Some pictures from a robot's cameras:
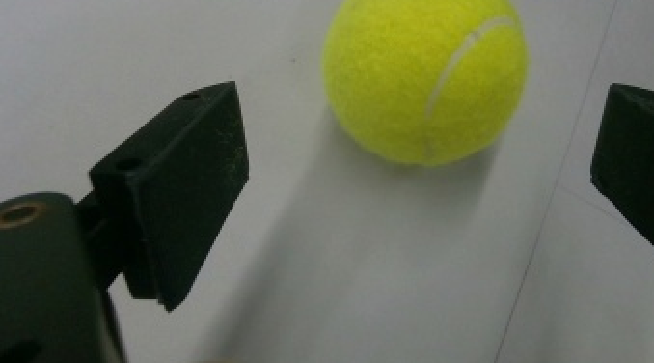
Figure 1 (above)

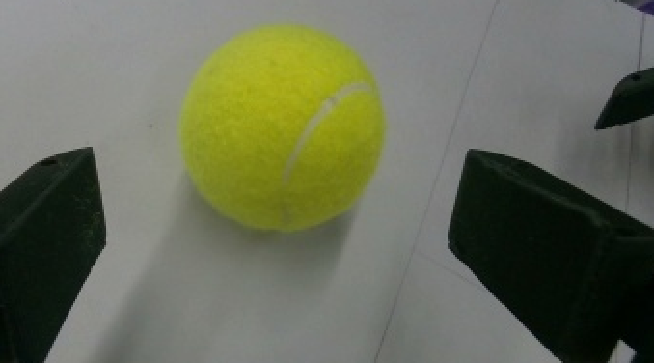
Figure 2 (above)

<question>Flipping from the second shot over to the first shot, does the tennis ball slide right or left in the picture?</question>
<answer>right</answer>
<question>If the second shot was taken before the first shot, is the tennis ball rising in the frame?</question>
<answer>yes</answer>
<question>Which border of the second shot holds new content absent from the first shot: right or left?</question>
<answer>right</answer>
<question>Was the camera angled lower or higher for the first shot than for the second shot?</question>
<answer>lower</answer>
